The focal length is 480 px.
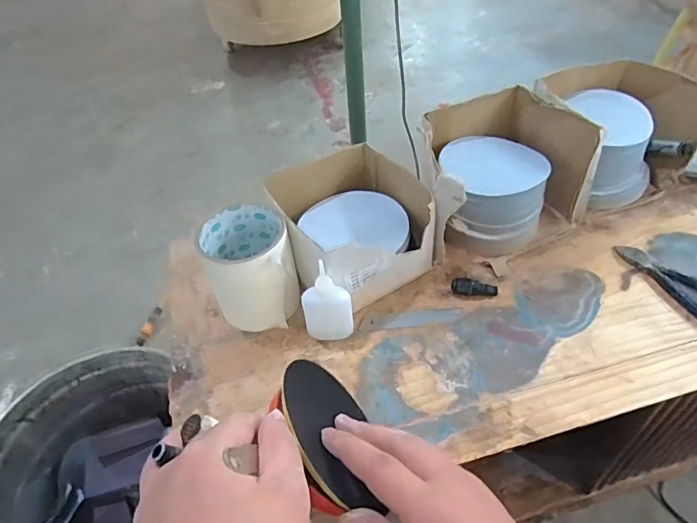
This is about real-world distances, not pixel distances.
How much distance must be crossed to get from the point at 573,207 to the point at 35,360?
3.796ft

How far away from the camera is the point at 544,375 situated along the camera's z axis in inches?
17.23

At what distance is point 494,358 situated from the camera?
0.45m

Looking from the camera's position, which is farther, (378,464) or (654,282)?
(654,282)

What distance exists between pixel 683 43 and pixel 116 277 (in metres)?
1.28

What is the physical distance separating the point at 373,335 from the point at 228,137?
4.497 feet

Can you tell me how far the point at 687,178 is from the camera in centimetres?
61.4

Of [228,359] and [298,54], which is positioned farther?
[298,54]

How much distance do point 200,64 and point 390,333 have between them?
2025 millimetres

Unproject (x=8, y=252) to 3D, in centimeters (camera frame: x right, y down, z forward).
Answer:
(-95.4, -2.5, 134.7)

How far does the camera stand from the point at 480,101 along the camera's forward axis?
0.57 m

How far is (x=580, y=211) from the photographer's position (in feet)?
1.82

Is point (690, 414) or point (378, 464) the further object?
point (690, 414)

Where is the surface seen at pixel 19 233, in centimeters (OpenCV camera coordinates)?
(-95.4, -8.0, 139.3)

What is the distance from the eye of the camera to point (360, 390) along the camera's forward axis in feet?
1.44

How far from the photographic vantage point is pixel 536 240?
54.6cm

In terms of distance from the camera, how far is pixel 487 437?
40.2 centimetres

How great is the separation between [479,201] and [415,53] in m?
2.08

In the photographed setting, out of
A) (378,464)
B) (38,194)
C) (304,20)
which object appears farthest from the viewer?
(304,20)

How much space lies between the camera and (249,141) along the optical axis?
5.326 ft

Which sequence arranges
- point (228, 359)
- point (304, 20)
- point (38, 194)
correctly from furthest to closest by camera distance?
point (304, 20) > point (38, 194) > point (228, 359)

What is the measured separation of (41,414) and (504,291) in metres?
0.64

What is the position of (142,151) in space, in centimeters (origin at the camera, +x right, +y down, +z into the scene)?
(-71.6, -38.3, 167.1)
